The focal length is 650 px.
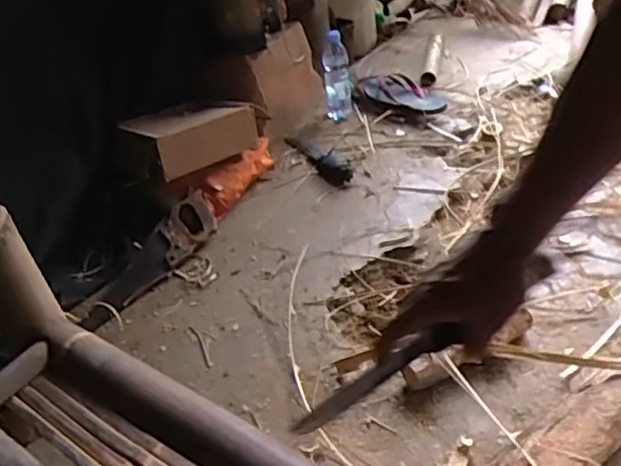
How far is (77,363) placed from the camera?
74.3 centimetres

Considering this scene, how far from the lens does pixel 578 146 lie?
441 mm

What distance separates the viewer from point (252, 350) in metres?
1.176

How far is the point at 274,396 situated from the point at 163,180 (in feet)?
1.872

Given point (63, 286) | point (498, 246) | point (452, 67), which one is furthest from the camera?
point (452, 67)

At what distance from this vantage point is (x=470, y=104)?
1.776 metres

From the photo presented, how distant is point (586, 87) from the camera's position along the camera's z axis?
0.425 m

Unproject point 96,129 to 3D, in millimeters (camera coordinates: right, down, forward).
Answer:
(-438, -212, 1326)

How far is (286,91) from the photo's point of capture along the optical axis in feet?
5.576

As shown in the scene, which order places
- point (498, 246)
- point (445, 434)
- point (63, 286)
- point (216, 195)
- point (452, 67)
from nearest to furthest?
point (498, 246), point (445, 434), point (63, 286), point (216, 195), point (452, 67)

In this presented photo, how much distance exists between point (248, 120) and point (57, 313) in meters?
0.815

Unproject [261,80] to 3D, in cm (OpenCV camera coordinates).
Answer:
(-12.4, -38.1, 163.1)

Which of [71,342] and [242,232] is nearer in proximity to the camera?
[71,342]

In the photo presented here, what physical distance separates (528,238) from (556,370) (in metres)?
0.682

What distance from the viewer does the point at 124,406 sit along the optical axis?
69.2cm

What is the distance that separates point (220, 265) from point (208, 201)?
18.4 cm

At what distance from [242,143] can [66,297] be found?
516 mm

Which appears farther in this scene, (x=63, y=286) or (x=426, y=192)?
(x=426, y=192)

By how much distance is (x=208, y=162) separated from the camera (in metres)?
1.457

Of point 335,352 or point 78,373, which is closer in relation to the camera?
point 78,373

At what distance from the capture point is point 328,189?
152.3cm

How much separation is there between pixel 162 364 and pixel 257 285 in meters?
0.244

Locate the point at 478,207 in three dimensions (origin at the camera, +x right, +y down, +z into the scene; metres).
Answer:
(0.379, -0.058, 1.477)
